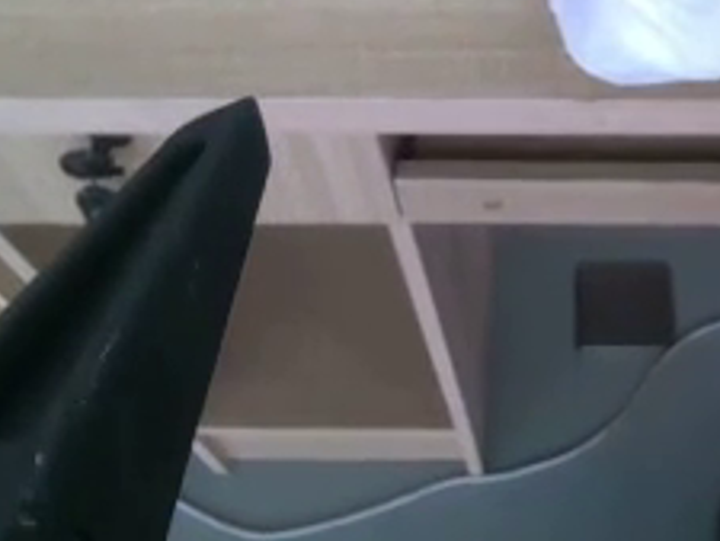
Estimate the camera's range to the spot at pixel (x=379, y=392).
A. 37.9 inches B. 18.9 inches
A.

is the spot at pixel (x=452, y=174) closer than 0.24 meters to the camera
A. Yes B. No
B.

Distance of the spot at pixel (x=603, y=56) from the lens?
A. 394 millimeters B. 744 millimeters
A.

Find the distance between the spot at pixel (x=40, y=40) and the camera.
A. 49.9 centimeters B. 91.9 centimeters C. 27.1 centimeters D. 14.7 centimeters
A.

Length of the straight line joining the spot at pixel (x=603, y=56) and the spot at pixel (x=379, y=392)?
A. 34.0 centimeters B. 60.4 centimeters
B.

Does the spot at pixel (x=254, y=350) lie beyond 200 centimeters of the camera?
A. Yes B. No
B.

